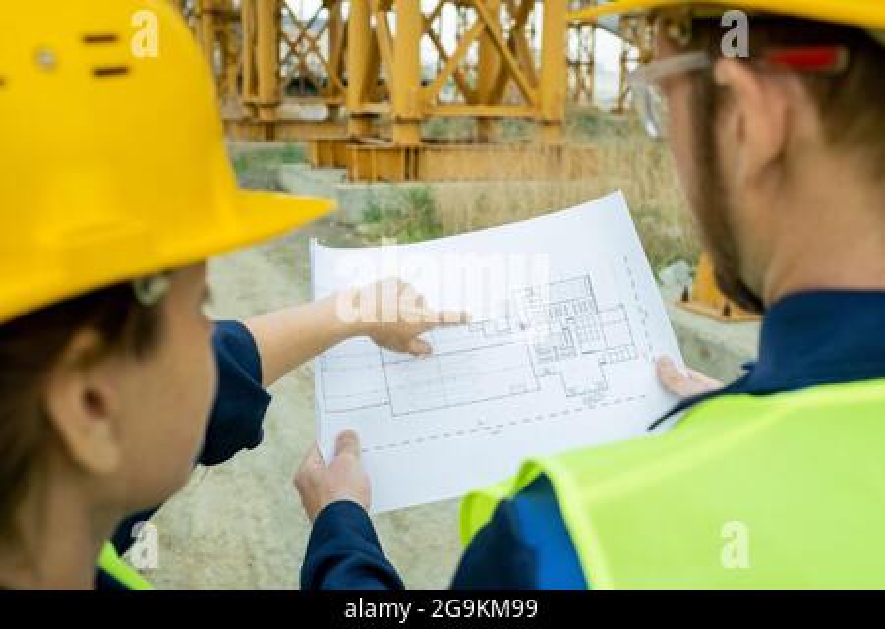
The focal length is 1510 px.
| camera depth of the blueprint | 1.53 meters |
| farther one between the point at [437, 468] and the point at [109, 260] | the point at [437, 468] |
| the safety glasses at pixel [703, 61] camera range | 1.11 meters |
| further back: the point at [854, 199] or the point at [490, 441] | the point at [490, 441] |
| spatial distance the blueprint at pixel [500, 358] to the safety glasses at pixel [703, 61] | 0.49 meters |
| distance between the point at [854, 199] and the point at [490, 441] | 0.51 meters |
